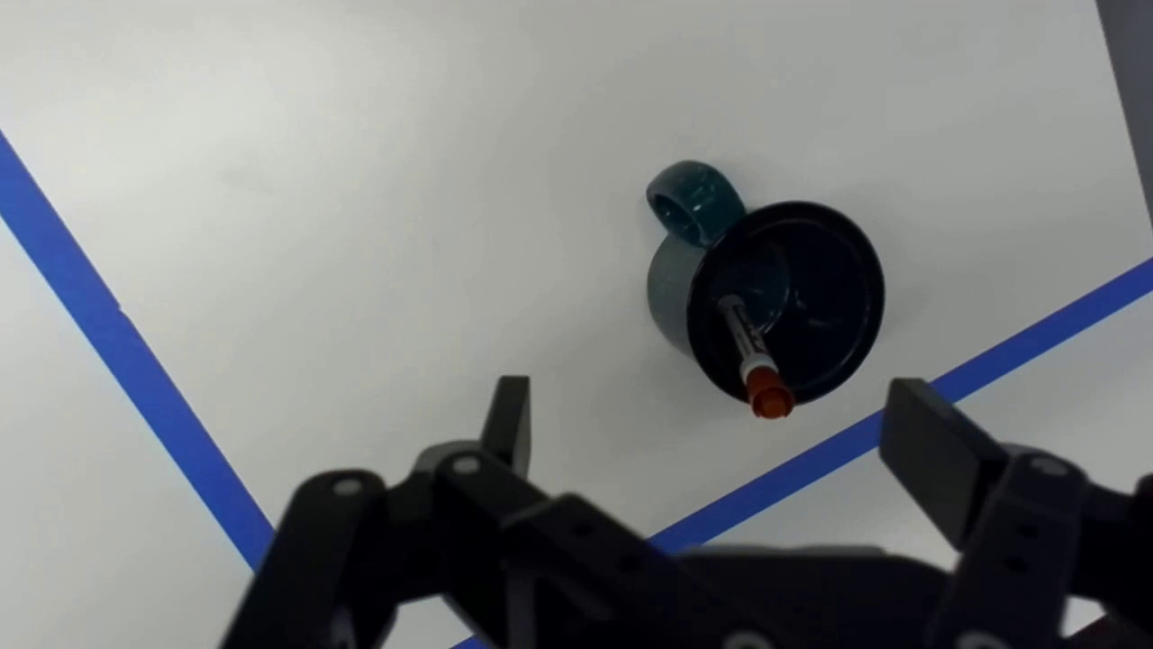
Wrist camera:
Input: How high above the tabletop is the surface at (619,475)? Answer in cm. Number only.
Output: 0.0
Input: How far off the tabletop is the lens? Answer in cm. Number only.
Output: 38.1
